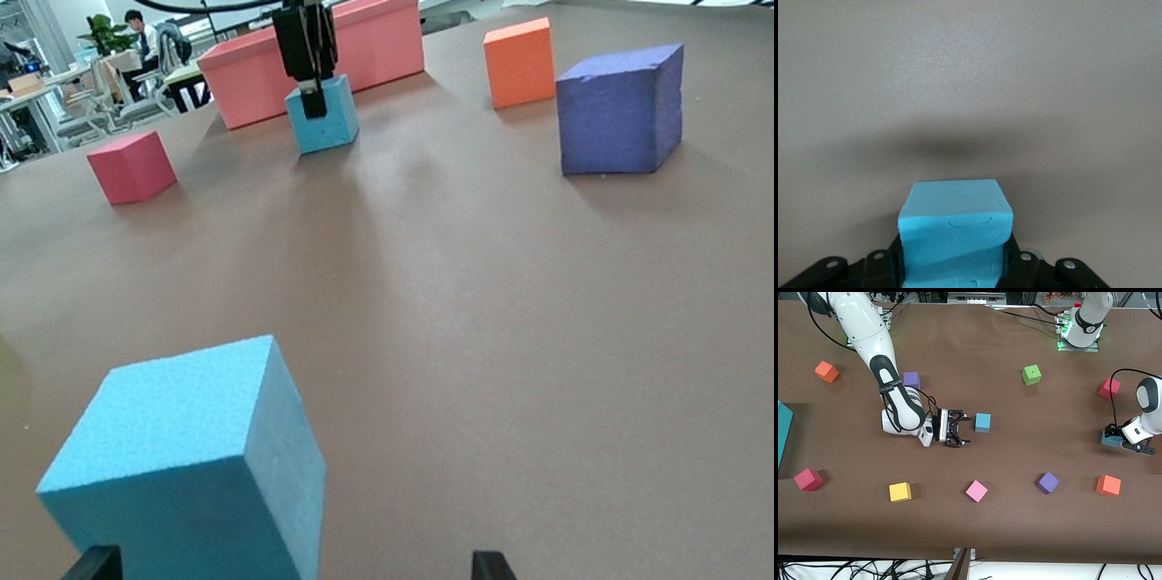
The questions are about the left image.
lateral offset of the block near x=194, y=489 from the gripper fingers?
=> Left 2.7 centimetres.
